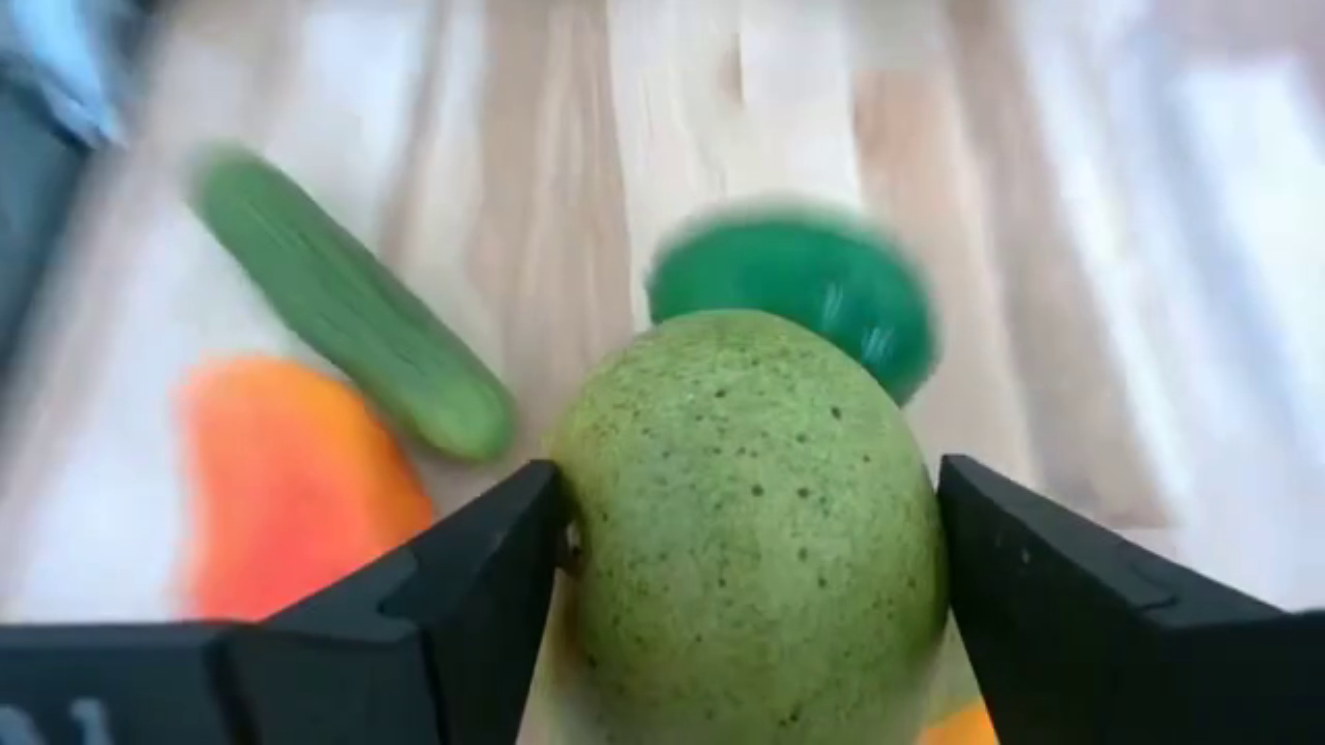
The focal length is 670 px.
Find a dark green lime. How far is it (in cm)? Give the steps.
Location: (798, 292)
Edges: (668, 243), (936, 331)
Span in pixels = sqrt((936 - 668)^2 + (331 - 243)^2) = 282 px
Real span ≈ 8.2 cm
Distance = focal length * real span / span in pixels = 670 * 8.2 / 282 = 19.5 cm
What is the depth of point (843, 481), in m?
0.088
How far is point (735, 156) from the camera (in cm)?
27.2
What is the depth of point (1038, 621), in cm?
7.3
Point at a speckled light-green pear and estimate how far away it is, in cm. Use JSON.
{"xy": [746, 547], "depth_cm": 8.3}
